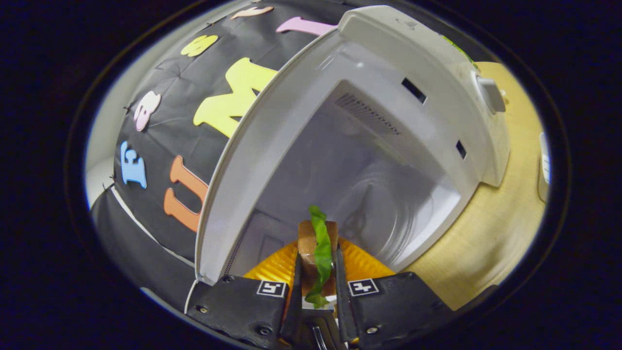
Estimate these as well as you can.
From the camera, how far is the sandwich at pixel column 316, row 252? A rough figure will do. 10 cm
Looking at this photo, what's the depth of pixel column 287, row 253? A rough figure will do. 11 cm
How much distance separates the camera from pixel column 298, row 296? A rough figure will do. 6 cm
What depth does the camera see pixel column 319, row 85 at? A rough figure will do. 6 cm
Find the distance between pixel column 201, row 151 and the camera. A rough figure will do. 45 cm
